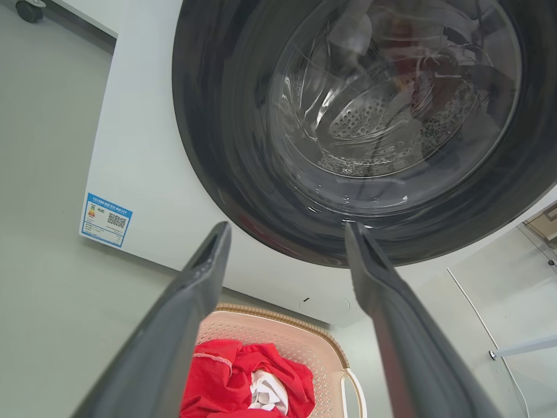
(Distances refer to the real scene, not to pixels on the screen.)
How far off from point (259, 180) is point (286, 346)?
31.7 centimetres

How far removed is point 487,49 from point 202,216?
0.431 meters

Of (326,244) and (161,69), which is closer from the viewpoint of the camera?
(161,69)

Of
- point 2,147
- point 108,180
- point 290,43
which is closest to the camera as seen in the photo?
point 290,43

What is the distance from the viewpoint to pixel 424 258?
466mm

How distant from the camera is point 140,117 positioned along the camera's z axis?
36.6cm

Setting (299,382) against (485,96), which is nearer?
(485,96)

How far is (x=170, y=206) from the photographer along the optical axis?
45.8 centimetres

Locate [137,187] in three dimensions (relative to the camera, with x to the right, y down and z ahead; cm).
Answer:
(-21.7, -3.2, 44.1)

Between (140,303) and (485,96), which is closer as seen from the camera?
(485,96)

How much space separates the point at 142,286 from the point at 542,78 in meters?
0.672

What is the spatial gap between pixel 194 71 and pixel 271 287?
422 millimetres

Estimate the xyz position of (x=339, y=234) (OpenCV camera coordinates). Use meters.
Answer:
(0.099, 0.042, 0.447)

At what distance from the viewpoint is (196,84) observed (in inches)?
12.30

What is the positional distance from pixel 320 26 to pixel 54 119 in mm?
725

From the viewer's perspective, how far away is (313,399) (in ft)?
1.503

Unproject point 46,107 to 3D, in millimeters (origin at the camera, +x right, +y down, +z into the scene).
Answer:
(-585, -256, 716)

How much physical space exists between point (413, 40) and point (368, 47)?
50mm

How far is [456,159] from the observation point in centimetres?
39.8

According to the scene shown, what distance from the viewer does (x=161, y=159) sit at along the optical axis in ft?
1.318

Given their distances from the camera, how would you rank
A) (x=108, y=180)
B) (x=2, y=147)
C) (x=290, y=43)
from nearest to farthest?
(x=290, y=43) → (x=108, y=180) → (x=2, y=147)

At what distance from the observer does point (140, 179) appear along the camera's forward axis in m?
0.430

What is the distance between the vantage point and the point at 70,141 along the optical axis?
0.688 meters
